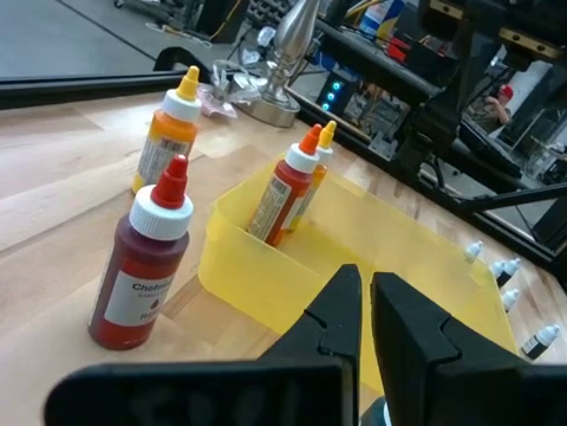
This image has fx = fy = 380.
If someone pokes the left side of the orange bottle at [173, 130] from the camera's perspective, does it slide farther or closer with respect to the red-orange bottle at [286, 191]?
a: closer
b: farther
a
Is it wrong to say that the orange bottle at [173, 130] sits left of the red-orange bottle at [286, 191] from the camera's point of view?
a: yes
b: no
b
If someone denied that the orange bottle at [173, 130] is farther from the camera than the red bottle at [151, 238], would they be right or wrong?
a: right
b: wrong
b
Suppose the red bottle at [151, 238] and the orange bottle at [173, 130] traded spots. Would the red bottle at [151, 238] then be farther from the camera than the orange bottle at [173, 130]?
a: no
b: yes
b
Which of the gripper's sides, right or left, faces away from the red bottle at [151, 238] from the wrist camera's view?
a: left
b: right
b
